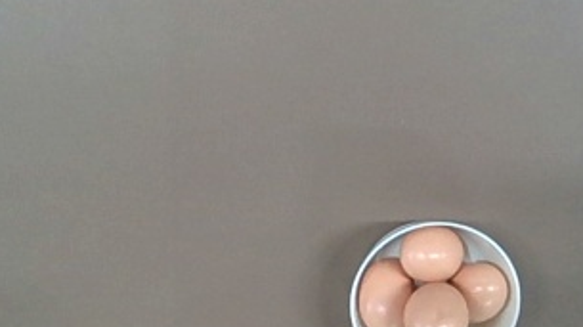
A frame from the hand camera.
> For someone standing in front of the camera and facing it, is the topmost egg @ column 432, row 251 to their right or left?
Left.
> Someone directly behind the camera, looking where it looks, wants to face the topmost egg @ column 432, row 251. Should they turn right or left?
Right.
